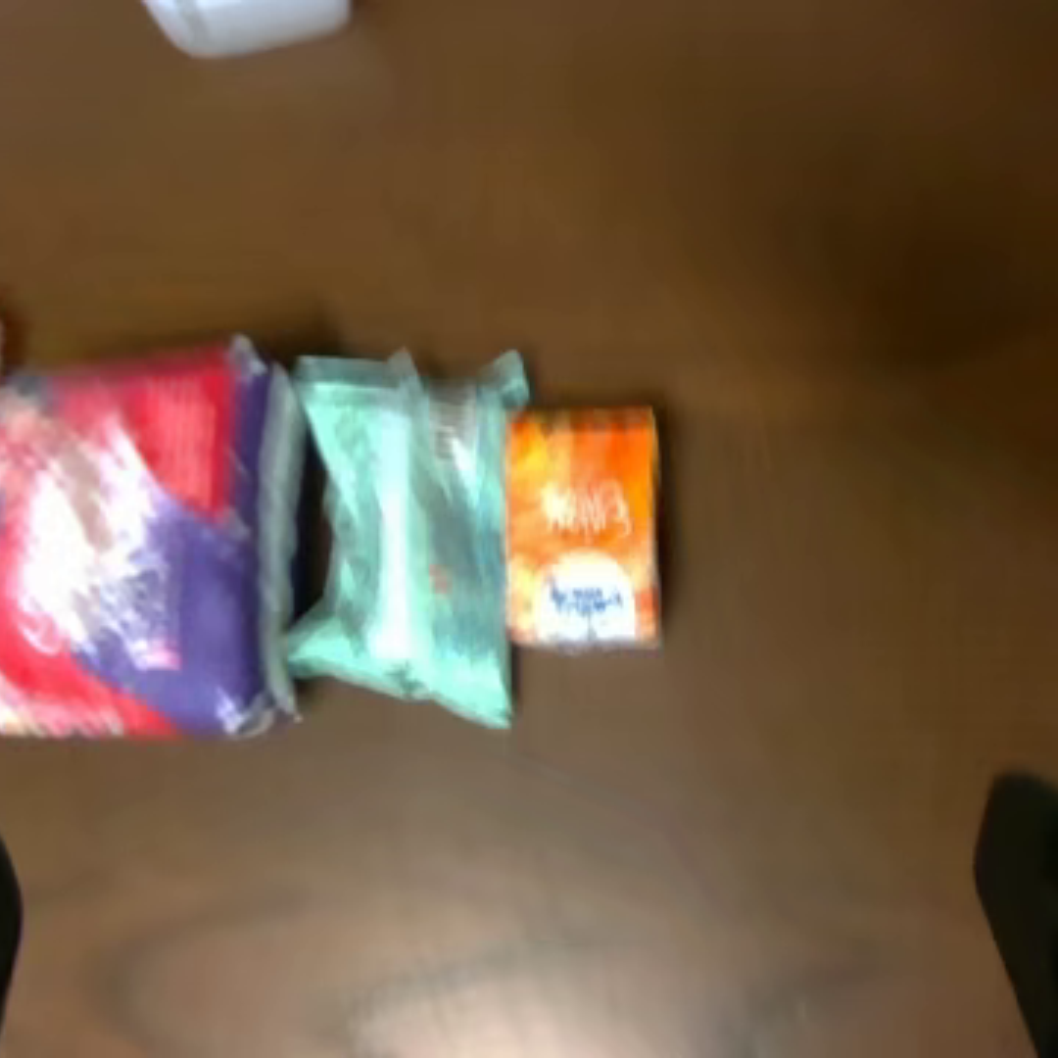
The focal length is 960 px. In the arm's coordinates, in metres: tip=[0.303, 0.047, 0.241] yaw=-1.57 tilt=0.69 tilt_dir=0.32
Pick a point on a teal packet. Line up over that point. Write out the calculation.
Teal packet: at (401, 633)
Spot straight below the gripper: (648, 782)
Offset right in the picture ≈ -0.078 m
Offset up in the picture ≈ 0.049 m
Picture right, in the arm's axes = (cos(yaw), sin(yaw)) = (cos(-1.57), sin(-1.57)) = (0.001, -1.000)
Picture up, in the arm's axes = (-sin(yaw), cos(yaw)) = (1.000, 0.001)
Move = offset right · picture right + offset up · picture up = -0.078 · (0.001, -1.000) + 0.049 · (1.000, 0.001) = (0.049, 0.078) m
New position = tip + move = (0.303, 0.047) + (0.049, 0.078) = (0.352, 0.125) m
Length of the move = √(0.049² + 0.078²) = 0.092 m
Lined up before moving (within 0.02 m)? 0.092 ≥ 0.02, so no
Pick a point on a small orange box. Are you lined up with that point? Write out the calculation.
Small orange box: at (583, 454)
Spot straight below the gripper: (648, 782)
Offset right in the picture ≈ -0.015 m
Offset up in the picture ≈ 0.108 m
Picture right, in the arm's axes = (cos(yaw), sin(yaw)) = (cos(-1.57), sin(-1.57)) = (0.001, -1.000)
Picture up, in the arm's axes = (-sin(yaw), cos(yaw)) = (1.000, 0.001)
Move = offset right · picture right + offset up · picture up = -0.015 · (0.001, -1.000) + 0.108 · (1.000, 0.001) = (0.108, 0.015) m
New position = tip + move = (0.303, 0.047) + (0.108, 0.015) = (0.411, 0.062) m
Length of the move = √(0.108² + 0.015²) = 0.109 m
Lined up (within 0.02 m)? 0.109 ≥ 0.02, so no
